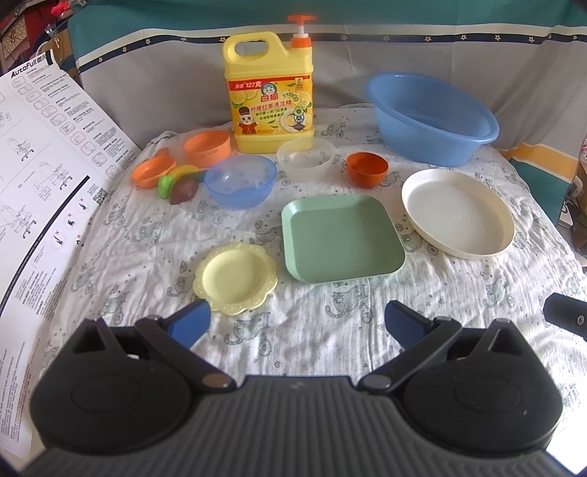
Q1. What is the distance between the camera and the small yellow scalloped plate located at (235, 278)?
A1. 30.7 cm

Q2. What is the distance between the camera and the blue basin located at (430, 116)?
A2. 53.7 cm

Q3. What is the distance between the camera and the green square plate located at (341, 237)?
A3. 34.4 cm

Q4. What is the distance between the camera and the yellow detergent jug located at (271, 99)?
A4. 41.7 cm

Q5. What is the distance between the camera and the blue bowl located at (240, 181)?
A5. 41.5 cm

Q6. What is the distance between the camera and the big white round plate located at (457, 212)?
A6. 36.4 cm

